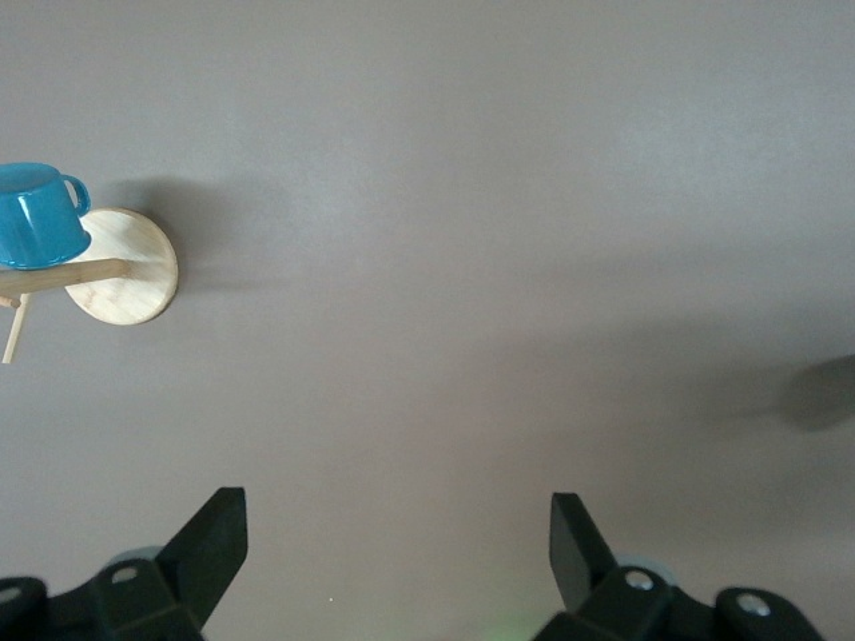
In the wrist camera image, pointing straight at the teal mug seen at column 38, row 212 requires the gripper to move up.
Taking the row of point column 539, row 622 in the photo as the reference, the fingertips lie above it.
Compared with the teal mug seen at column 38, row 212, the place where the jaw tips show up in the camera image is lower.
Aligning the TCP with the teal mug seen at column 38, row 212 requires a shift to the left.
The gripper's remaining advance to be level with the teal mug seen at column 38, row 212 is 279 mm.
